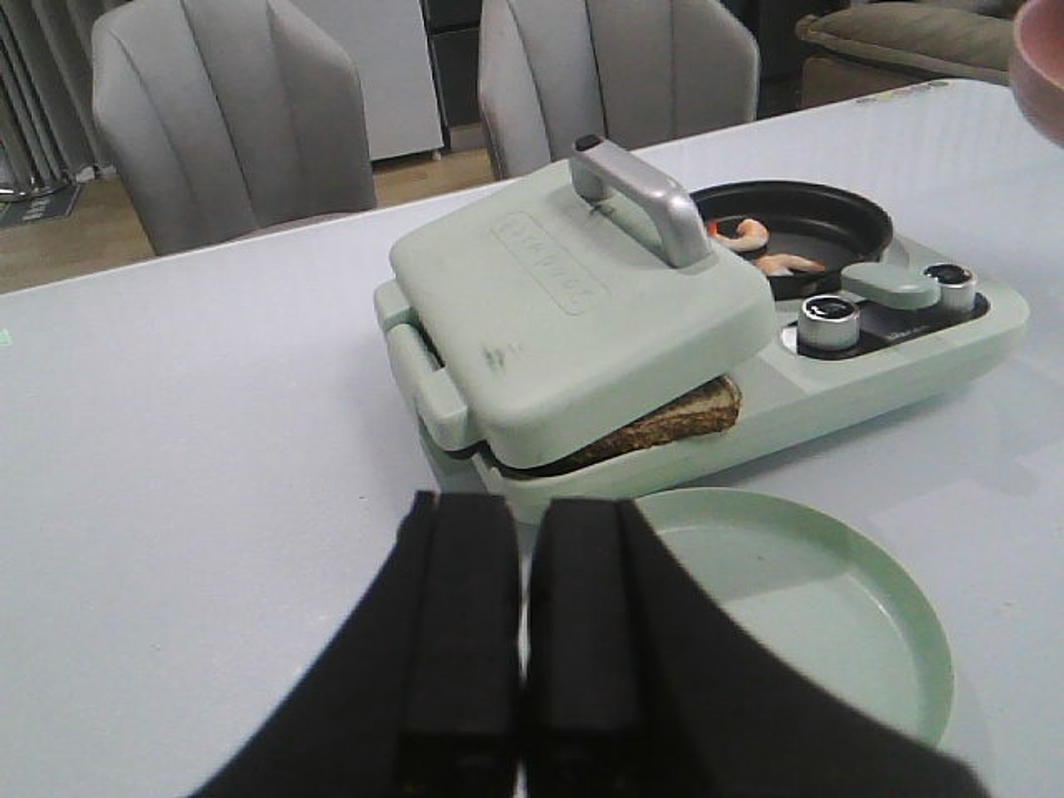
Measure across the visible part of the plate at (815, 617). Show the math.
Physical size ≈ 15.4 cm
Edges: (679, 489), (954, 696)
Size in pixels = √((954 − 679)² + (696 − 489)²) = 344 px
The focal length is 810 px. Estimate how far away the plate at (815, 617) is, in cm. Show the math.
Distance from the camera = focal length × physical size / size in pixels = 810 × 15.4 / 344 = 36.3 cm
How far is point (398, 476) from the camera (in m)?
0.51
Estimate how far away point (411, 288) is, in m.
0.52
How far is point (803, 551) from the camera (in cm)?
41.4
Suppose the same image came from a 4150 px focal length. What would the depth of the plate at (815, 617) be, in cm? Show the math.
Distance from the camera = focal length × physical size / size in pixels = 4150 × 15.4 / 344 = 185.8 cm
